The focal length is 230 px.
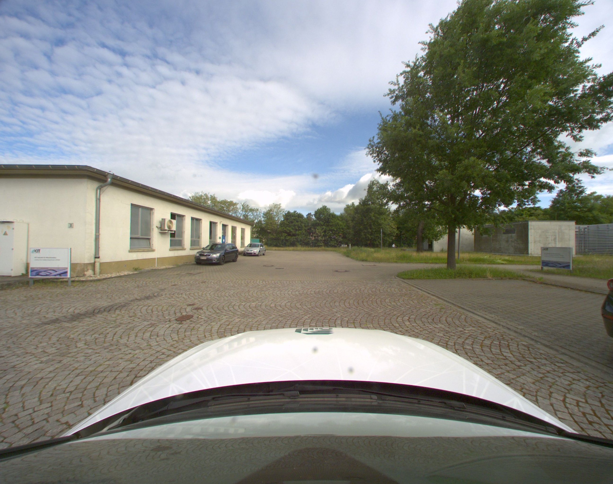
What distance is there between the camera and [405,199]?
10.3m

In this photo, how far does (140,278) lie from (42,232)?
164 inches

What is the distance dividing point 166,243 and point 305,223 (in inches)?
1870

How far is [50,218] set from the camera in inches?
357

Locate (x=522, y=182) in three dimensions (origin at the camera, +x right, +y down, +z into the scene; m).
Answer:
(7.73, -2.09, 8.39)

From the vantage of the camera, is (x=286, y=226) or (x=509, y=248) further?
(x=286, y=226)

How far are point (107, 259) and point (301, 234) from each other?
49169 millimetres

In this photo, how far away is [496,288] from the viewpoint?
7219mm

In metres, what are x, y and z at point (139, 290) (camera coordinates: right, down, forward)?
(-5.38, 1.55, 7.19)

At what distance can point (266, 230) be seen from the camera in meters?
62.6

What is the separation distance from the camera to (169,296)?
6.46 m

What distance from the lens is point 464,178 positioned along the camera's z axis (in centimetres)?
779

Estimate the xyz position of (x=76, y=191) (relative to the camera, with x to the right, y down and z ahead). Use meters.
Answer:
(-9.26, -1.91, 9.05)

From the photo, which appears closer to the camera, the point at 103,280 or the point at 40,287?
the point at 40,287

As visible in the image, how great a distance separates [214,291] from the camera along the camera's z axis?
6971mm

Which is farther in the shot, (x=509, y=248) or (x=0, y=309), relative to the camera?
(x=509, y=248)

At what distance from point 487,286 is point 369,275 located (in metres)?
4.43

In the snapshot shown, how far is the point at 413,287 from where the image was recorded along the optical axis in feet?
25.2

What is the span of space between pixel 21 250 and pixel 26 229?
0.82m

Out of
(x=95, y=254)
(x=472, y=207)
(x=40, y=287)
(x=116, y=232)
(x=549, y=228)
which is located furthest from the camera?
(x=549, y=228)

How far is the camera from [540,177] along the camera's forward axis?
7819 millimetres

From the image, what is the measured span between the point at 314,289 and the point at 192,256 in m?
12.9

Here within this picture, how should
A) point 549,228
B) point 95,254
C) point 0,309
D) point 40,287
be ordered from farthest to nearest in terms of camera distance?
point 549,228
point 95,254
point 40,287
point 0,309
